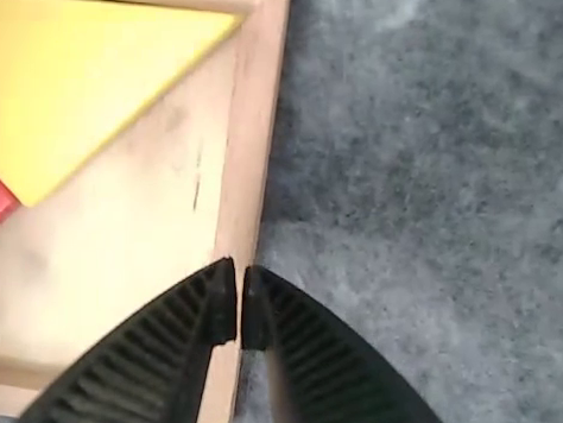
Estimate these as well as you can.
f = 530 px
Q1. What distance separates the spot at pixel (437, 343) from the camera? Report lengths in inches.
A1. 5.7 inches

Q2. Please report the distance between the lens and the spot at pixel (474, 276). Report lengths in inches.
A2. 5.5 inches

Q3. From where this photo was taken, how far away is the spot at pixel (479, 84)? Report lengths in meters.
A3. 0.126 meters

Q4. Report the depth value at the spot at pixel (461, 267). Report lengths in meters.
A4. 0.139 meters

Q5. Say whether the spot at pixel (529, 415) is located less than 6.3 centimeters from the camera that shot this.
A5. No

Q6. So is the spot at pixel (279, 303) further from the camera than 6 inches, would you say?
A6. No

